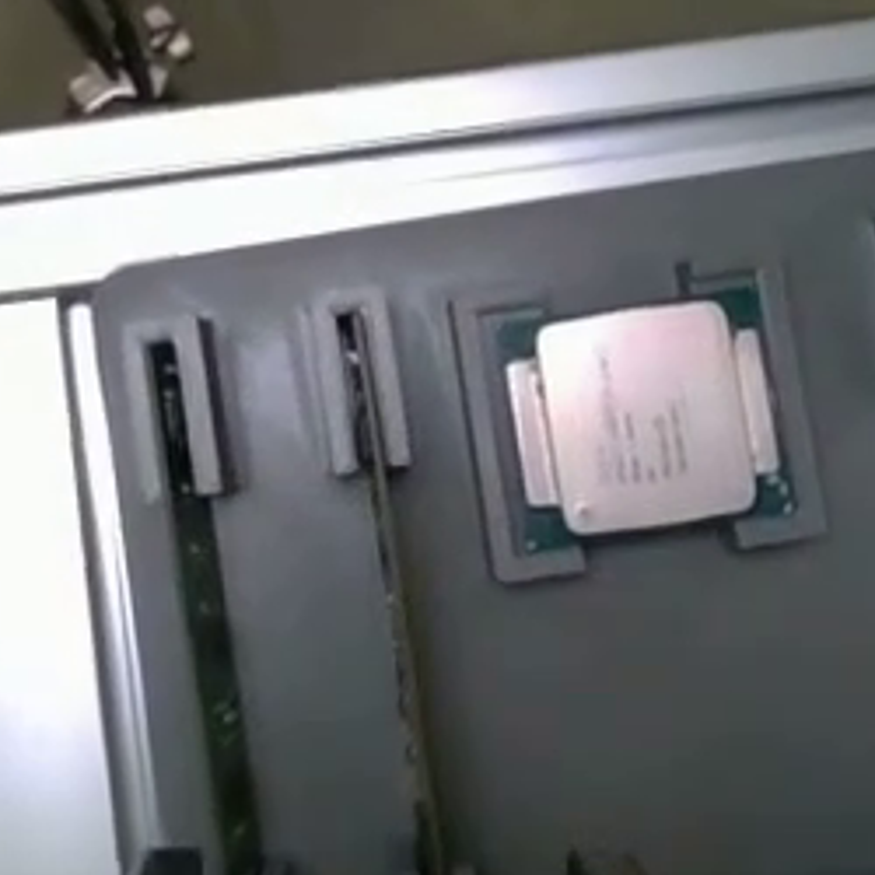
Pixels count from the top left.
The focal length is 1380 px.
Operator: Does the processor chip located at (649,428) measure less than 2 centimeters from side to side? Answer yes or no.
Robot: no
